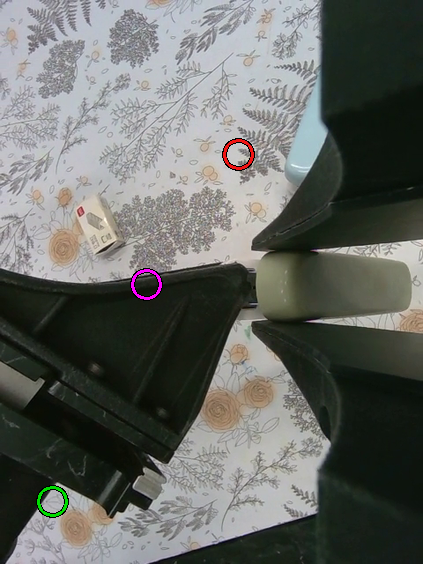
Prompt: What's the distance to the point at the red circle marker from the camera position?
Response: 325 mm

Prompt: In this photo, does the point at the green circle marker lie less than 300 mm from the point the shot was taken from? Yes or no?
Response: no

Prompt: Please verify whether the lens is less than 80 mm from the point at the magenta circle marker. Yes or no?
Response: no

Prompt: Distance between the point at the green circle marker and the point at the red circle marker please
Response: 419 mm

